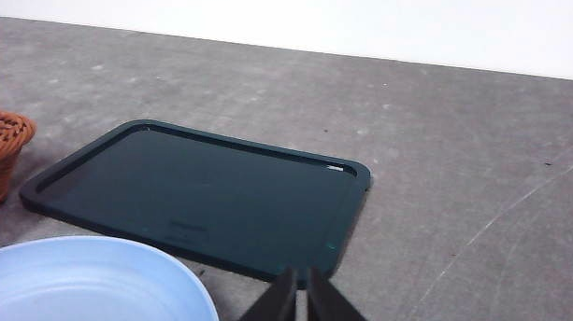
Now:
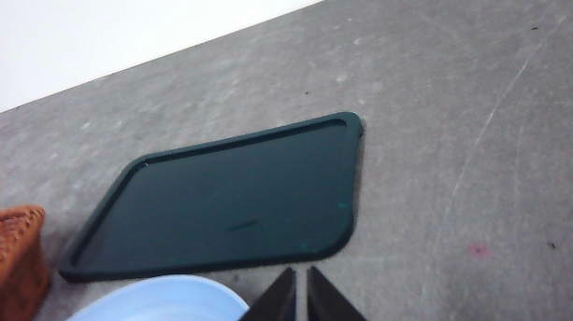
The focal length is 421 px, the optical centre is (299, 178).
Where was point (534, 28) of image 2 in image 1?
[547, 163]
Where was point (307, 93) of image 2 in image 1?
[325, 131]
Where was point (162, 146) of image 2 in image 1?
[169, 118]
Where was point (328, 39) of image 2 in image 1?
[360, 93]
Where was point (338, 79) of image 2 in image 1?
[359, 132]
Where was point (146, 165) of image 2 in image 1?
[147, 130]
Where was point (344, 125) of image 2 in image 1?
[353, 174]
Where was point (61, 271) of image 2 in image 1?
[21, 193]
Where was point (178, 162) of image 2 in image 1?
[180, 140]
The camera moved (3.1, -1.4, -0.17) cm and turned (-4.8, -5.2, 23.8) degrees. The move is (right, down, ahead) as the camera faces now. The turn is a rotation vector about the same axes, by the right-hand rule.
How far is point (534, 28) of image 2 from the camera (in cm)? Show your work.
In image 1: (547, 163)
Lens distortion: small
With the camera's turn undone = (547, 163) rotated by (4.8, 5.2, -23.8) degrees = (568, 12)
Disparity in x = 568 - 534 = 34 px
Pixels from centre = 568 - 299 = 269 px
Depth = (focal length * move right - pixels from centre * move ahead) / disparity = (421 * 3.1 - 269 * (-0.17)) / 34 = (1305.1 - (-45.73)) / 34 = 1350.83 / 34 = 39.7 cm
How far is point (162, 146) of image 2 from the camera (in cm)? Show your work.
In image 1: (169, 118)
Lens distortion: small
With the camera's turn undone = (169, 118) rotated by (4.8, 5.2, -23.8) degrees = (188, 134)
Disparity in x = 188 - 162 = 26 px
Pixels from centre = 188 - 299 = -111 px
Depth = (focal length * move right - pixels from centre * move ahead) / disparity = (421 * 3.1 - (-111) * (-0.17)) / 26 = (1305.1 - 18.87) / 26 = 1286.23 / 26 = 49.5 cm
